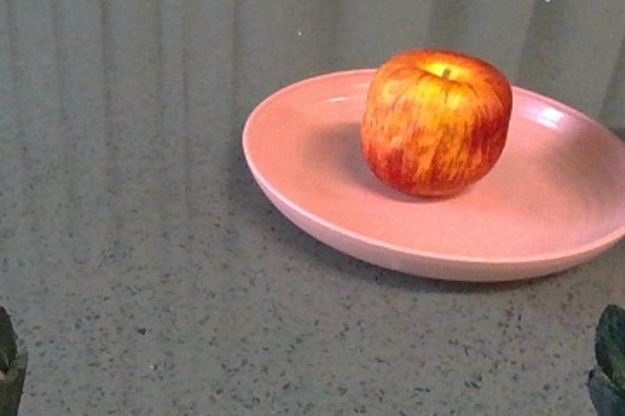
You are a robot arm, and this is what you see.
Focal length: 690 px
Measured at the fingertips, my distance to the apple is 22.6 cm.
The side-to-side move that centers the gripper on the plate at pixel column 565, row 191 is 15.9 cm right.
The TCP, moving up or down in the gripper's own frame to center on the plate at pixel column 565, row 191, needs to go 11.2 cm down.
